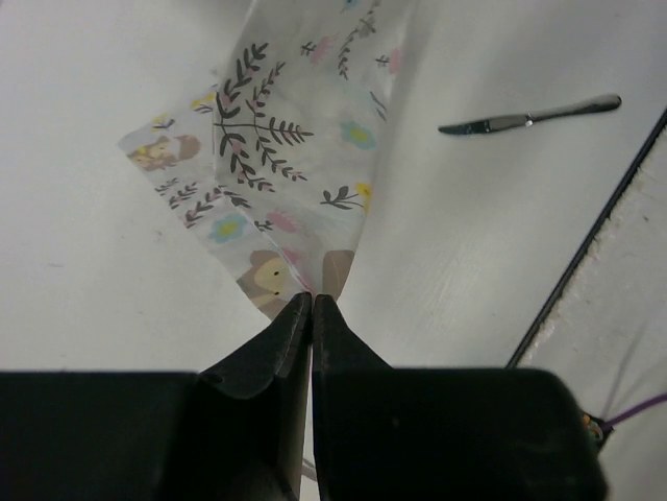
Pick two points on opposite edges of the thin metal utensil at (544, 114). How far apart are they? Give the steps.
True size ≈ 18.1 cm
Endpoints: (447, 134), (621, 100)
Size in the image = √((621 - 447)² + (134 - 100)²) = 177 px
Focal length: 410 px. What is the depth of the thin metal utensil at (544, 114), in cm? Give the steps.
Distance from the camera = focal length × true size / size in the image = 410 × 18.1 / 177 = 41.9 cm
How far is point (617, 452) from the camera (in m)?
0.447
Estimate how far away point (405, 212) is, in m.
0.444
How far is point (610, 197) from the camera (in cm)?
42.7
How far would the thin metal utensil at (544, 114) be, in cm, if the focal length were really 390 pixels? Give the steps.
Distance from the camera = focal length × true size / size in the image = 390 × 18.1 / 177 = 39.9 cm
